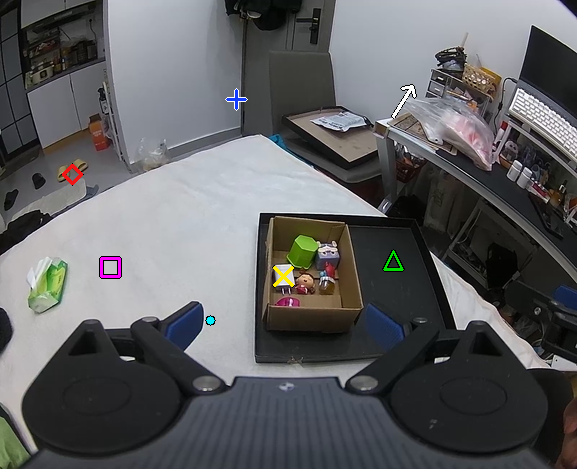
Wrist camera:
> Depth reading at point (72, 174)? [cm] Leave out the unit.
151.9
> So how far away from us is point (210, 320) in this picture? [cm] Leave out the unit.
45.9
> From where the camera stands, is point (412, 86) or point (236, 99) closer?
point (412, 86)
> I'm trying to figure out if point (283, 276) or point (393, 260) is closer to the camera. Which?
point (283, 276)
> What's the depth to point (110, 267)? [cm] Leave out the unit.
51.5
